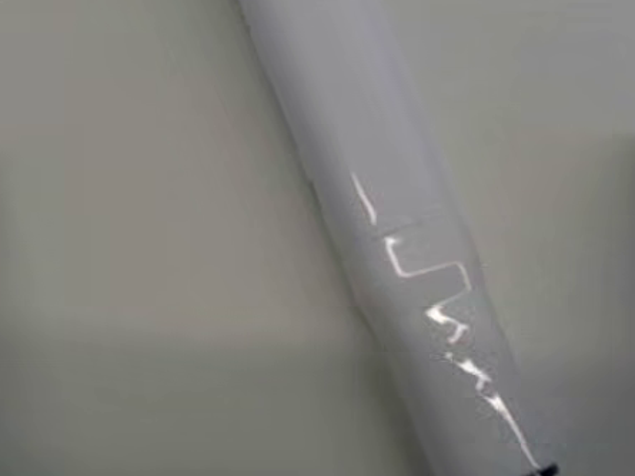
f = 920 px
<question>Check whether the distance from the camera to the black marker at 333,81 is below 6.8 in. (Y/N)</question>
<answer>Y</answer>
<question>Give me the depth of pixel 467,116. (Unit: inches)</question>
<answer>about 5.5 in</answer>
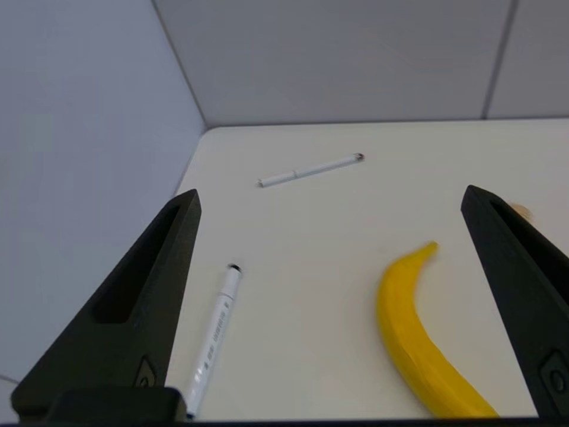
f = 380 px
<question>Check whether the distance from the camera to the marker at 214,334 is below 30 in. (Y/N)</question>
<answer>Y</answer>
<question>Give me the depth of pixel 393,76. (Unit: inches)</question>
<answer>about 19.2 in</answer>
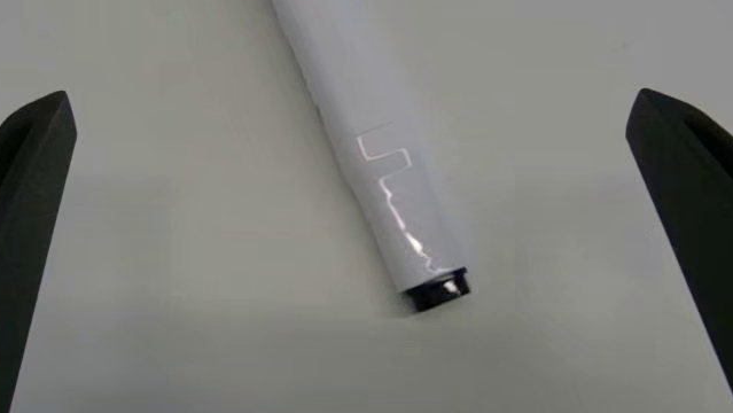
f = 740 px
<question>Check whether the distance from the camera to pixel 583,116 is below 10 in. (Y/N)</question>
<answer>Y</answer>
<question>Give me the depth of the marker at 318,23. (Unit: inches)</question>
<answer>about 6.6 in</answer>
